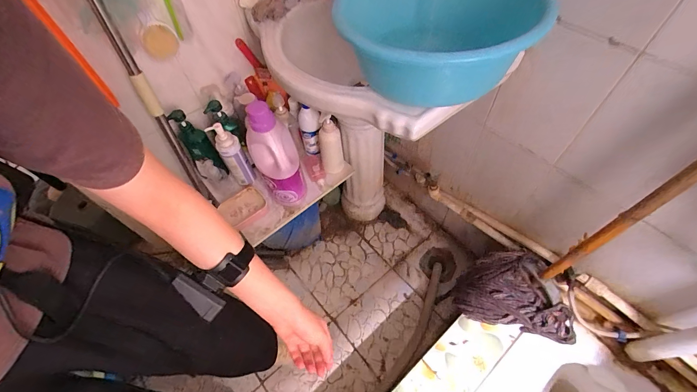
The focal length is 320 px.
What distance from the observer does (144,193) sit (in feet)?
1.021

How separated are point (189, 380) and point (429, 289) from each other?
86.0 cm

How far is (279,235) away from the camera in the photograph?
128.3cm

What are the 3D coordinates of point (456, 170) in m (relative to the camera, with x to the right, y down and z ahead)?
(0.360, -0.086, 1.053)

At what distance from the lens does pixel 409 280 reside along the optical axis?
119.3cm

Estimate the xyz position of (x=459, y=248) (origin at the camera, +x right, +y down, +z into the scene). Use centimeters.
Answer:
(41.3, 19.6, 117.3)

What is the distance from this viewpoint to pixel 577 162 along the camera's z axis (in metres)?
0.701

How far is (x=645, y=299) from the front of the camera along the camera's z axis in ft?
2.487

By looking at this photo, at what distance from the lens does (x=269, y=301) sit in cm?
43.5

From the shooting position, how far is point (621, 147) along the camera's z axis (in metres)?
0.623

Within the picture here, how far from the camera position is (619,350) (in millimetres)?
820

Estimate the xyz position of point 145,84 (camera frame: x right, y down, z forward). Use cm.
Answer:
(-45.6, -25.0, 70.7)

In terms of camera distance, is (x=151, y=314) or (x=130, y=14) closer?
(x=151, y=314)

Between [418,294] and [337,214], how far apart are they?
0.444 meters

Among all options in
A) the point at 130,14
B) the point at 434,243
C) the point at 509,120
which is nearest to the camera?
the point at 130,14

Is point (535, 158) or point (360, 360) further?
point (360, 360)

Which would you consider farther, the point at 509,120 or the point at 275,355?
the point at 275,355

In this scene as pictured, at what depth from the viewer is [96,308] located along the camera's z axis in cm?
41.7

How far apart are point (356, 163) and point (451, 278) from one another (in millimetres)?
563

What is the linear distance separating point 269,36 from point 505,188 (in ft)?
2.552

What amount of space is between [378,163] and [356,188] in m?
0.195

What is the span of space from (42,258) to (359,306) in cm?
95.0

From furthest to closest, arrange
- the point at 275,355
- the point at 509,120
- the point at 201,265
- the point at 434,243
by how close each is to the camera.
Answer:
1. the point at 434,243
2. the point at 275,355
3. the point at 509,120
4. the point at 201,265
